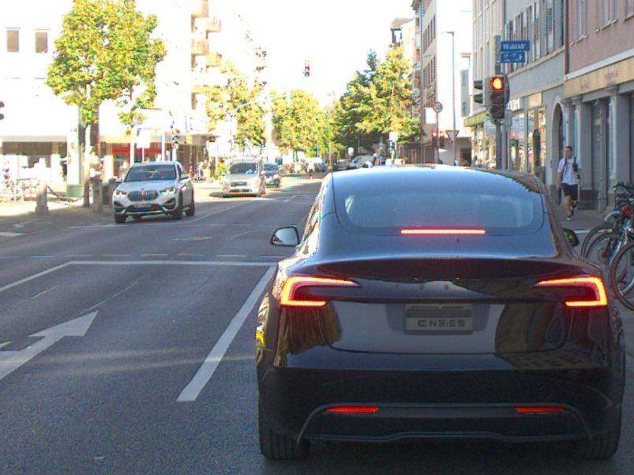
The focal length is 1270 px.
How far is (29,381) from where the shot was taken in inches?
355

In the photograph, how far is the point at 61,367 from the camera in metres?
9.55

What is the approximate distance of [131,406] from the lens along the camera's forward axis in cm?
805

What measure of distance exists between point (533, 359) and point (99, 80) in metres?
40.7

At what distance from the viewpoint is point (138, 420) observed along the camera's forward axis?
7.58 meters

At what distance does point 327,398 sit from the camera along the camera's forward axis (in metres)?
5.62

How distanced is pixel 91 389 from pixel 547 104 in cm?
3649

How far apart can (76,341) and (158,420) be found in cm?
359

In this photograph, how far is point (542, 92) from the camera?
44294mm

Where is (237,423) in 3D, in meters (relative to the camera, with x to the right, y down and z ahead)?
(-0.46, 1.03, 7.55)

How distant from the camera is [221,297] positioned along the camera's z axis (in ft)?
46.4

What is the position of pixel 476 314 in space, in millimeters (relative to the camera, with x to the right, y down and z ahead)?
(723, 331, 5747)

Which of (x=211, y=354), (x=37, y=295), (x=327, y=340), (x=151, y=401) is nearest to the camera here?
(x=327, y=340)

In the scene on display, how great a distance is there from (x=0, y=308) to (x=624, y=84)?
2122cm

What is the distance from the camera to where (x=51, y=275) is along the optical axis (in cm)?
1779

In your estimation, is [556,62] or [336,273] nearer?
[336,273]

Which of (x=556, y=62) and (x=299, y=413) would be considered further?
(x=556, y=62)

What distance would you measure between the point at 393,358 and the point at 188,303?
321 inches

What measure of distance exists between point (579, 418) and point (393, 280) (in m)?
1.02

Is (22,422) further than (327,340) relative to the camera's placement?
Yes

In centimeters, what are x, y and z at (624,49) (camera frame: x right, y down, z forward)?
(772, -448, 3129)

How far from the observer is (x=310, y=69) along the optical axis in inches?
2538

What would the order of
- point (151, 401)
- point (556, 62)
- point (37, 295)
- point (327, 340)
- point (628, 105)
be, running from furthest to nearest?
point (556, 62), point (628, 105), point (37, 295), point (151, 401), point (327, 340)
